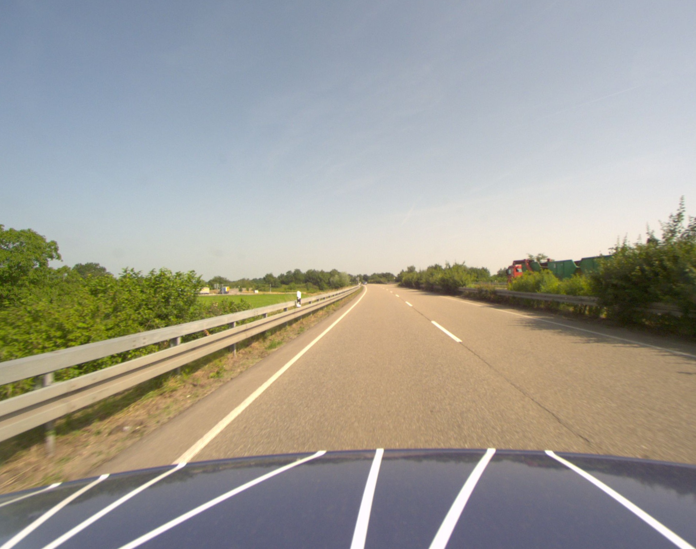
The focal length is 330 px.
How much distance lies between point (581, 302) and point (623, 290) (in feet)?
9.21

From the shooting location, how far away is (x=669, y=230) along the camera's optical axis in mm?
7990

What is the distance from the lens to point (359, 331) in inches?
440

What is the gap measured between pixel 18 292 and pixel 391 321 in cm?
5493

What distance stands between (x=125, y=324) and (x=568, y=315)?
14.2 metres

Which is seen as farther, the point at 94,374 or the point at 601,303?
the point at 601,303

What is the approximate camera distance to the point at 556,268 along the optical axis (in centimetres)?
2626

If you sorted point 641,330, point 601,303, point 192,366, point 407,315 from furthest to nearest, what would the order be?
1. point 407,315
2. point 601,303
3. point 641,330
4. point 192,366

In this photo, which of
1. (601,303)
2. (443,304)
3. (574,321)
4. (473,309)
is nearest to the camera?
(601,303)

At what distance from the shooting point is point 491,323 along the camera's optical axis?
11397 mm

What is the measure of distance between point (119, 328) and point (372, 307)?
1492 cm

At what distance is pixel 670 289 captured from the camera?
7061mm

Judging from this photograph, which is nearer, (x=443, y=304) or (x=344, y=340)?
(x=344, y=340)

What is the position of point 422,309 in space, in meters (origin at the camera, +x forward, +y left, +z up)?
(17.77, -4.22, -1.95)

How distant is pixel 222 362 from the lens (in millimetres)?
6918

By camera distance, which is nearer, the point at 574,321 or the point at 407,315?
the point at 574,321

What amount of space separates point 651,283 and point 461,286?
68.9ft

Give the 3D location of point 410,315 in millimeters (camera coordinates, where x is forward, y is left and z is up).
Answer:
(15102, -3023, -1927)

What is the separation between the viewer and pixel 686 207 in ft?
25.3

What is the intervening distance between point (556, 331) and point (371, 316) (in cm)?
802

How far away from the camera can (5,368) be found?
263 inches

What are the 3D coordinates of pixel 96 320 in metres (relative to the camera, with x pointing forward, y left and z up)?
(7.73, 5.38, -1.02)

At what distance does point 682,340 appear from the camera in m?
7.09
